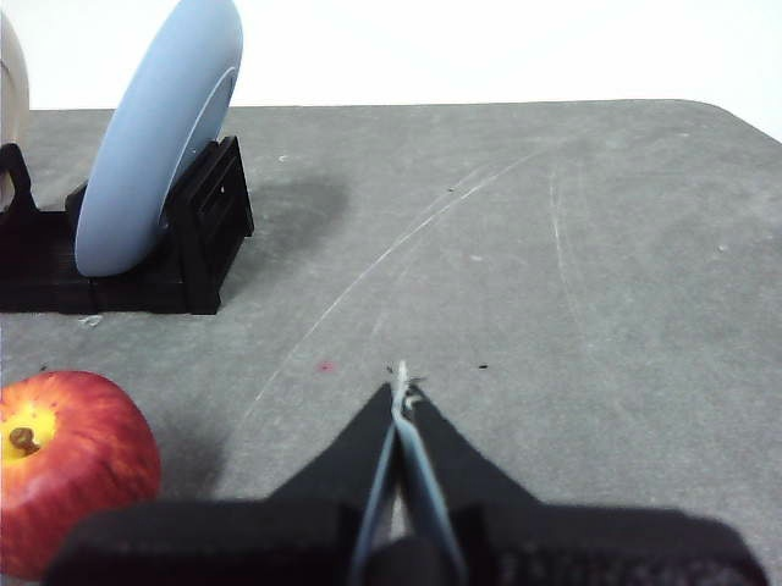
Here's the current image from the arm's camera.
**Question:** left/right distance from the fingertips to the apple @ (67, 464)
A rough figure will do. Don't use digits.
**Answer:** Left by eleven centimetres

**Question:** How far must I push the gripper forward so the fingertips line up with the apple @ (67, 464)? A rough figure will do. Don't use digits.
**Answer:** Four centimetres

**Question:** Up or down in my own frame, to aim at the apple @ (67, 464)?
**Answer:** Down

